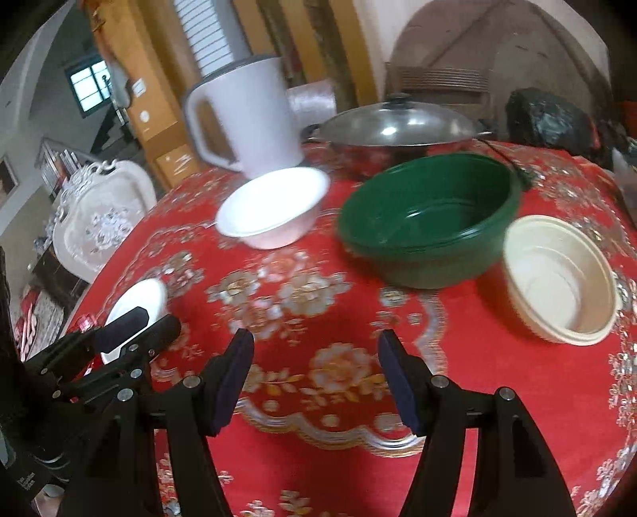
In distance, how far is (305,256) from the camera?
0.29 m

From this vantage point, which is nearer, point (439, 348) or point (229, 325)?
point (439, 348)

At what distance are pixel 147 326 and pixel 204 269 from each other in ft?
0.56

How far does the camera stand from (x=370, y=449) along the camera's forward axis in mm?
141

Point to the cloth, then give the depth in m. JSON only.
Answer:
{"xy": [318, 457], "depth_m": 0.146}

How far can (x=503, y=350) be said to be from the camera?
15.5 cm

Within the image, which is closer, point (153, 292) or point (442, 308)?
point (442, 308)

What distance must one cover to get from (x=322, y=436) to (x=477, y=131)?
1.363 ft

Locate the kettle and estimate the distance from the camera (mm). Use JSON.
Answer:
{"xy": [247, 123], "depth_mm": 349}

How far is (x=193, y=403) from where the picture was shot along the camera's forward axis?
2.54 inches

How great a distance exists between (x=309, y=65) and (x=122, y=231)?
94.5 cm

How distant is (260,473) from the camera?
0.14 meters

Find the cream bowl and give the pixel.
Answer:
[561,278]

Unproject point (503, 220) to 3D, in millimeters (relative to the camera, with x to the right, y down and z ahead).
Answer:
(121, -32, 122)

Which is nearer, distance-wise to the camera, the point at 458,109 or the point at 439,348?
the point at 439,348

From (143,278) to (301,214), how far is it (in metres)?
0.33

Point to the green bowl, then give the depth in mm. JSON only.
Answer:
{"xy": [430, 219], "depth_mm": 256}

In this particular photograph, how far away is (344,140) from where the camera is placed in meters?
0.39

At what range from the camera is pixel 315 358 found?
0.668 ft

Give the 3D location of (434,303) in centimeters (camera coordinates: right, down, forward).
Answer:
(10.9, 3.0, 20.6)

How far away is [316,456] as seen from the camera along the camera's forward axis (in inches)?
5.78
